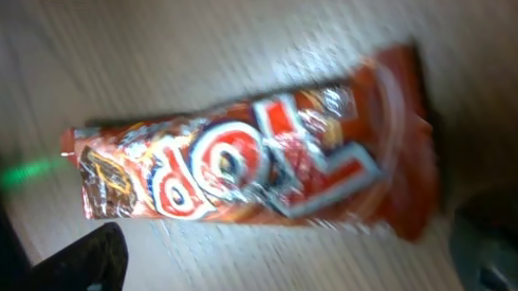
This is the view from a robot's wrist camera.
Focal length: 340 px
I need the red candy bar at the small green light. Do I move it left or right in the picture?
left
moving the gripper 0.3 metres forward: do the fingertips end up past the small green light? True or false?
true
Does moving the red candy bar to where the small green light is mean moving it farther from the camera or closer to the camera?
farther
